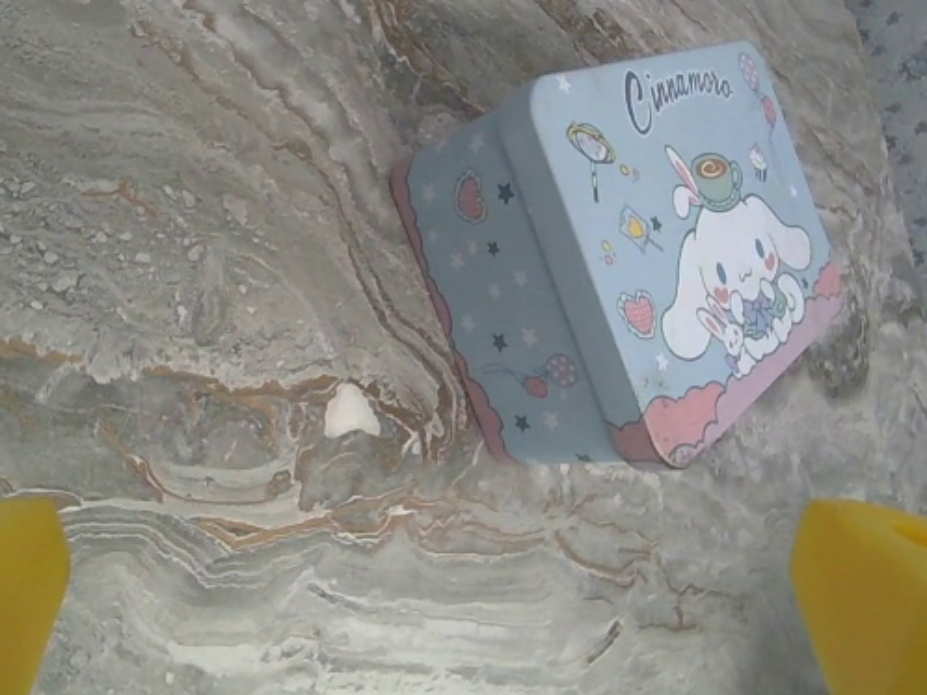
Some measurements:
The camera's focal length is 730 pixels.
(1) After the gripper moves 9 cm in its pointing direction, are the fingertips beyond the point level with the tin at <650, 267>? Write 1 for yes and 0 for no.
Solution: 0
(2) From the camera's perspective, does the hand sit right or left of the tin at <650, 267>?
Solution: Left.
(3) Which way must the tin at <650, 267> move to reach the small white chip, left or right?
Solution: Left.
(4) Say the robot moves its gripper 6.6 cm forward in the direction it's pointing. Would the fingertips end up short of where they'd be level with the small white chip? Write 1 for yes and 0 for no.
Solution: 1
